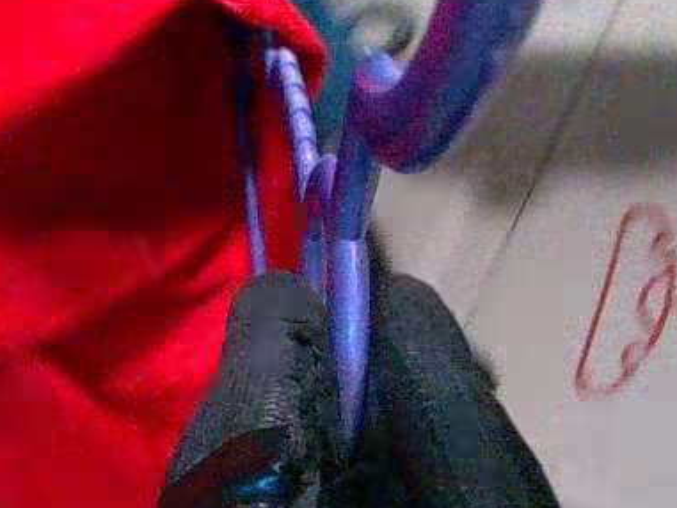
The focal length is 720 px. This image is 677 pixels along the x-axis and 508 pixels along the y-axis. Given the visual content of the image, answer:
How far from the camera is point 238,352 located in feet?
0.23

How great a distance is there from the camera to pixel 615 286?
0.93 metres

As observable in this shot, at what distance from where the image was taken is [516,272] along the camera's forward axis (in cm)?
99.4

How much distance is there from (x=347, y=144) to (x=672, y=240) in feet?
3.19

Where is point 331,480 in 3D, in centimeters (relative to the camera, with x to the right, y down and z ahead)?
(-0.1, 2.0, 6.3)

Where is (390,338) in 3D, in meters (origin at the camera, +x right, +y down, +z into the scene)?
(0.005, 0.009, 0.076)

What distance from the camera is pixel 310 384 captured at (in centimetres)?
6.8

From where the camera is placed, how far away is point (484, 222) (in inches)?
42.00

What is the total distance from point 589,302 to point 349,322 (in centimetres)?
90.9

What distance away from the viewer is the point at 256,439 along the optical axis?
61mm

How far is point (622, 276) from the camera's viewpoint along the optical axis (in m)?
0.94

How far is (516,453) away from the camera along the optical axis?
68mm

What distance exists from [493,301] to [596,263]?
5.47 inches

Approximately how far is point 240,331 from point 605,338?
88.9 cm

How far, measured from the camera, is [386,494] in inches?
2.56

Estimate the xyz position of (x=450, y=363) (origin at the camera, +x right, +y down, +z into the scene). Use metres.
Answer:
(0.011, 0.011, 0.074)

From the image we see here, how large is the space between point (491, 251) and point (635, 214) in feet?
0.63

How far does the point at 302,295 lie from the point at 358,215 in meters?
0.01
